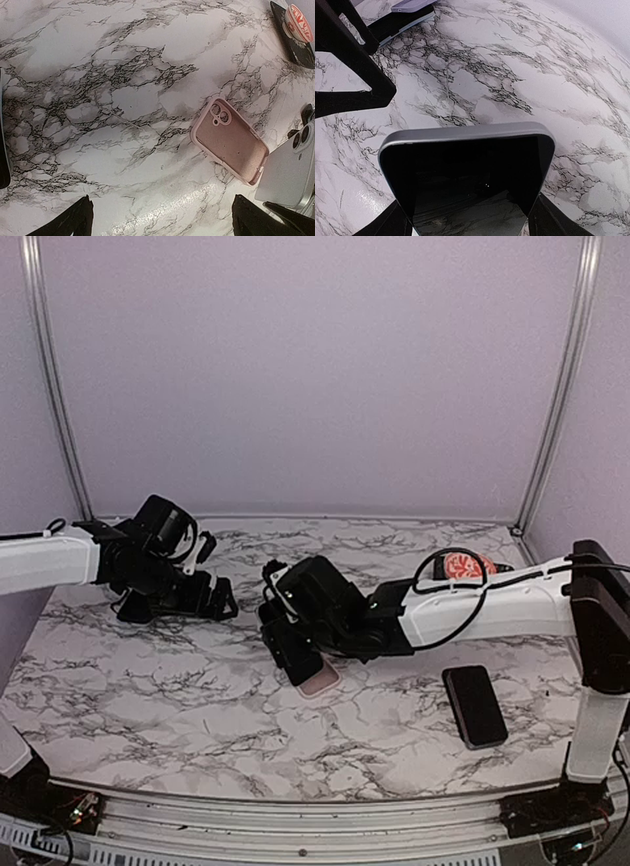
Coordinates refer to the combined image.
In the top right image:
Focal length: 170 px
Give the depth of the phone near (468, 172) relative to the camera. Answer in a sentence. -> In this image, the depth of the phone near (468, 172) is roughly 6.5 centimeters.
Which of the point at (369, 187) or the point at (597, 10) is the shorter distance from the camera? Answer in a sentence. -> In this photo, of the point at (369, 187) and the point at (597, 10), the one closer to the camera is the point at (369, 187).
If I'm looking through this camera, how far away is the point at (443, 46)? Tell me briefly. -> The point at (443, 46) sits 27.1 centimeters from the camera.
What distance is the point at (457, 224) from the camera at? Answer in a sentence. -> As far as I can tell, the point at (457, 224) is 8.3 centimeters from the camera.
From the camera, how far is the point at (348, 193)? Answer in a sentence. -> The distance between the lens and the point at (348, 193) is 17.5 centimeters.
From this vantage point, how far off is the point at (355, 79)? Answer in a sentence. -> From the viewpoint of this photo, the point at (355, 79) is 24.6 centimeters away.
